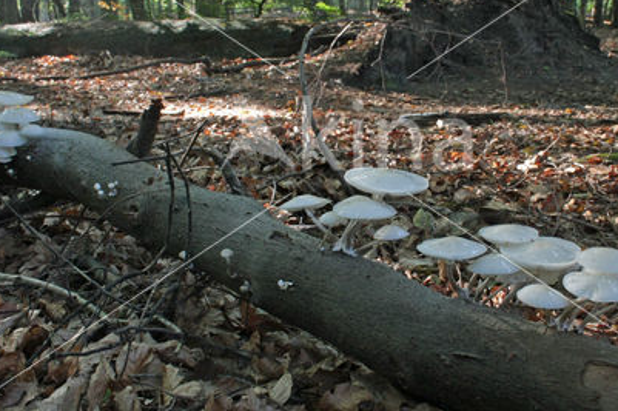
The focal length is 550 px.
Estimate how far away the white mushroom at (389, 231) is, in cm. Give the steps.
Endpoints: (373, 236), (409, 233)
Physical span ≈ 11.7 cm
Span in the image = sqrt((409 - 373)^2 + (236 - 233)^2) = 36 px
Depth = focal length * physical span / span in the image = 550 * 11.7 / 36 = 178.8 cm
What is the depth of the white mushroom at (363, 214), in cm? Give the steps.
Endpoints: (333, 249), (385, 203)
Physical span ≈ 20.9 cm
Span in the image = sqrt((385 - 333)^2 + (249 - 203)^2) = 69 px
Depth = focal length * physical span / span in the image = 550 * 20.9 / 69 = 166.6 cm
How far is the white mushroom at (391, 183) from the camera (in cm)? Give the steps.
Endpoints: (344, 179), (428, 184)
Physical span ≈ 26.2 cm
Span in the image = sqrt((428 - 344)^2 + (184 - 179)^2) = 84 px
Depth = focal length * physical span / span in the image = 550 * 26.2 / 84 = 171.5 cm
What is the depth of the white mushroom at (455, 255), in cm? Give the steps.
Endpoints: (416, 246), (460, 287)
Physical span ≈ 18.0 cm
Span in the image = sqrt((460 - 416)^2 + (287 - 246)^2) = 60 px
Depth = focal length * physical span / span in the image = 550 * 18.0 / 60 = 165.0 cm
